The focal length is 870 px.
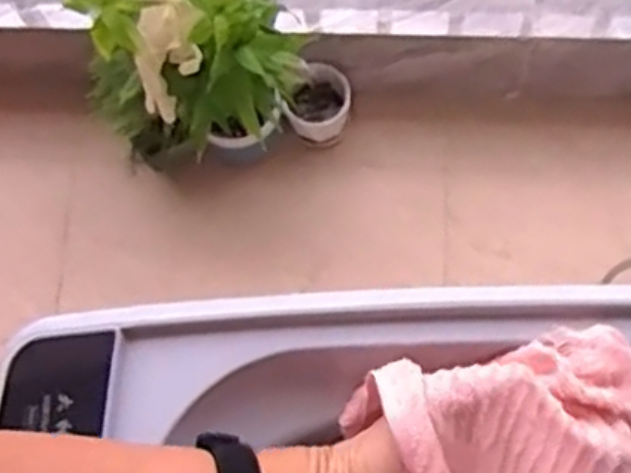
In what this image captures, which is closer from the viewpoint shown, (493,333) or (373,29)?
(493,333)

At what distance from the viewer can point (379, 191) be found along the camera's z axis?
1483 mm

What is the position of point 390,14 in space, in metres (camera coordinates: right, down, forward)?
(0.118, -0.341, 1.364)

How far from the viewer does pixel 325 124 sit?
1384 millimetres

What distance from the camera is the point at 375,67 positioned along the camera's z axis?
1398 mm

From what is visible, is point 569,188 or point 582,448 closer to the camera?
point 582,448

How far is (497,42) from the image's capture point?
52.16 inches

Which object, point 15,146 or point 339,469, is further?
point 15,146

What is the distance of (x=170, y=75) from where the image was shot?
3.628ft

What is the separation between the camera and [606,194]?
56.19 inches

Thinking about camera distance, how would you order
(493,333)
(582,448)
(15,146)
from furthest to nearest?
(15,146), (493,333), (582,448)

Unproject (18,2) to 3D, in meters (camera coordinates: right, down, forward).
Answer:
(-0.475, -0.376, 1.478)

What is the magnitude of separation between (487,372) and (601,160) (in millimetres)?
1103

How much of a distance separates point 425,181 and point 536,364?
1056 millimetres

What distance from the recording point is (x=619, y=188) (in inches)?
56.00

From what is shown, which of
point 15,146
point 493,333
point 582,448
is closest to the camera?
point 582,448

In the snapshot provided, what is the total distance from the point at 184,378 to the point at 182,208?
1.032 meters

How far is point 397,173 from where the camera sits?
1.475 metres

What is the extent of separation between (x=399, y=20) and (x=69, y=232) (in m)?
0.644

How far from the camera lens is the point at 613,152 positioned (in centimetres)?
143.2

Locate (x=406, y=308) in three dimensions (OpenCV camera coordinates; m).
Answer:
(0.049, 0.038, 0.461)

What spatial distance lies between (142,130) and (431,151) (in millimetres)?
467

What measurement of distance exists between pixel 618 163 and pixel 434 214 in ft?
1.034
